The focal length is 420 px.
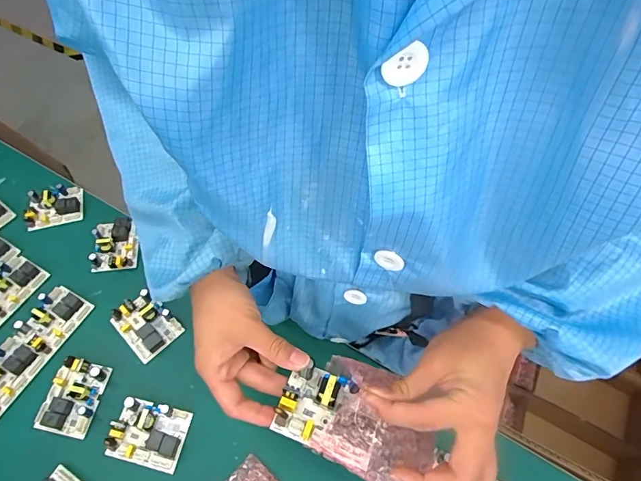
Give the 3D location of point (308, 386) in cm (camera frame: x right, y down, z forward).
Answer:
(-1.2, 12.5, 36.6)

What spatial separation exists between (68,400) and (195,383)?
14.8cm

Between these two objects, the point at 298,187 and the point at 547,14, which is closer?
the point at 547,14

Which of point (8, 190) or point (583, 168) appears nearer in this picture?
point (583, 168)

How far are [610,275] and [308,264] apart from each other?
21.2 cm

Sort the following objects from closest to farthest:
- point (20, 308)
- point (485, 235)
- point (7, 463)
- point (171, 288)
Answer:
point (485, 235) → point (171, 288) → point (7, 463) → point (20, 308)

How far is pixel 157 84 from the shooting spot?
0.183 meters

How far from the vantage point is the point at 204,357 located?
1.151 ft

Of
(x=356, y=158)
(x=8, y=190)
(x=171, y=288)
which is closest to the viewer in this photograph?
(x=356, y=158)

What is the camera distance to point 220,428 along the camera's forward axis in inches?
18.75

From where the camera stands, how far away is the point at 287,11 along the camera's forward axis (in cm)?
19.4

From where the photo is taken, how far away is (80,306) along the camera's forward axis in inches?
21.18

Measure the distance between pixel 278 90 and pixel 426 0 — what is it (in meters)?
0.085

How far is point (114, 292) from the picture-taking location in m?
0.559

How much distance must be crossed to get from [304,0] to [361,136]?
7.8 cm

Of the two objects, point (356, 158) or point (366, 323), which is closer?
point (356, 158)

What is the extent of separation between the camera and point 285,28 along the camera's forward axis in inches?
7.80

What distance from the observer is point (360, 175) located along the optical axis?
25.9 cm

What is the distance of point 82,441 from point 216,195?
39.9 cm

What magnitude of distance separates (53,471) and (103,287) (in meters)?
0.223

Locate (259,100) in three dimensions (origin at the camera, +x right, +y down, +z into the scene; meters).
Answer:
(-0.031, -0.071, 0.212)

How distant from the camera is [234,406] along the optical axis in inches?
13.74

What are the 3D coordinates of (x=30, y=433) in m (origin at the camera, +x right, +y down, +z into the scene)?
(-0.337, 0.224, 0.465)
